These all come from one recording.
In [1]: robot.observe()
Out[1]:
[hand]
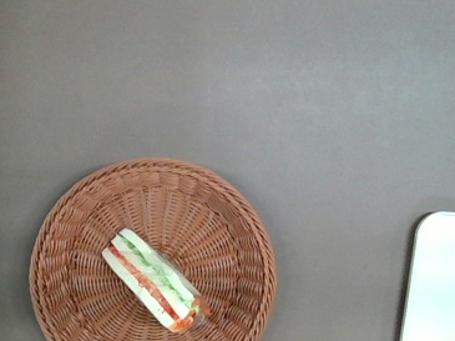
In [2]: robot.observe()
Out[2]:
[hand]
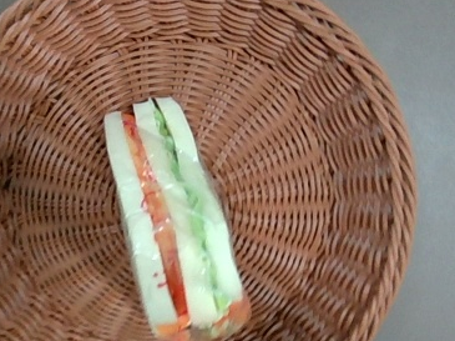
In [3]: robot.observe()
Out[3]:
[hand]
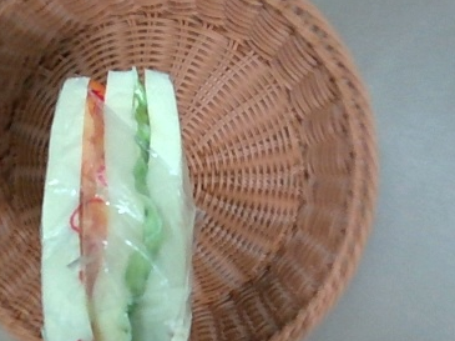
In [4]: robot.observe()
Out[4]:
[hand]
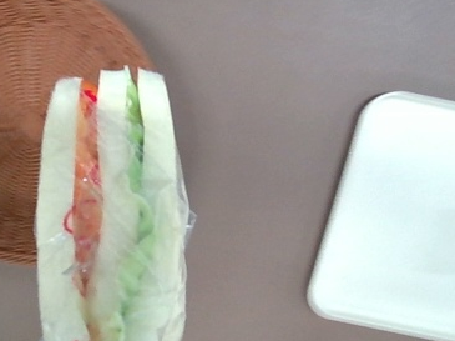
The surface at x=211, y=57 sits 52 cm from the camera.
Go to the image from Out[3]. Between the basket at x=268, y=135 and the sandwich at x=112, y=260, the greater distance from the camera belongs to the basket.
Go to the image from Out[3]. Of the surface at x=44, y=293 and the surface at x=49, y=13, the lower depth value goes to the surface at x=44, y=293.
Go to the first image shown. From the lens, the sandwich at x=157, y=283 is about 52 cm away.
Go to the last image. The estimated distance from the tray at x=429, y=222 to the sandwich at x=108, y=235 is 51 cm.
